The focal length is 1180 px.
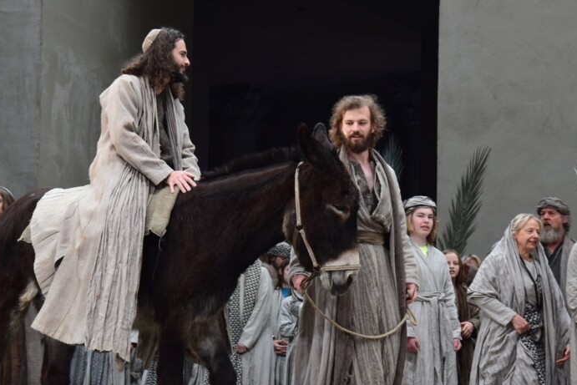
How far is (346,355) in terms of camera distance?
7440mm

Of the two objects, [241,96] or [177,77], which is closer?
[177,77]

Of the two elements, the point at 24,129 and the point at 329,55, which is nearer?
the point at 24,129

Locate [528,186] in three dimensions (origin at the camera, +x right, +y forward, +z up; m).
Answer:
(2.52, 12.42, 0.06)

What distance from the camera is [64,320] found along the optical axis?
299 inches

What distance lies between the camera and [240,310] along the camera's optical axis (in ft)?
36.6

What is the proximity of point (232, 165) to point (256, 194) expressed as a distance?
357mm

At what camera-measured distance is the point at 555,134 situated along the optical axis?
40.7 ft

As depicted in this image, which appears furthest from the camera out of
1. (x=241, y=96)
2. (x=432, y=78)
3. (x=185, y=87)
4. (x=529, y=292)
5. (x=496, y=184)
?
(x=241, y=96)

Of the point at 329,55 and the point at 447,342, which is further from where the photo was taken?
the point at 329,55

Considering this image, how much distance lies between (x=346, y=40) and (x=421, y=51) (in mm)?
1617

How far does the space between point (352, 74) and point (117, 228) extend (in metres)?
18.9

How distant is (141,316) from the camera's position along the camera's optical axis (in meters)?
7.63

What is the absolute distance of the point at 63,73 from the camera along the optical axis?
13.2 metres

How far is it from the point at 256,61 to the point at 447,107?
40.7 ft

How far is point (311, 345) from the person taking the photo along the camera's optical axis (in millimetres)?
7612

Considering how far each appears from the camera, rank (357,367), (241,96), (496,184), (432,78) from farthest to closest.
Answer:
(241,96)
(432,78)
(496,184)
(357,367)

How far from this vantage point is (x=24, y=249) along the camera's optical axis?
821 centimetres

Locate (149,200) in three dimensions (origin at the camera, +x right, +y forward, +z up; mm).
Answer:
(-873, 7448, -47)

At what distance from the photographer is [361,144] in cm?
769

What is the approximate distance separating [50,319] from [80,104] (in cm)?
631

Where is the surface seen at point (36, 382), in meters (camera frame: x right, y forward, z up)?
(-2.38, 11.17, -1.80)

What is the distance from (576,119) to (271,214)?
6.10m
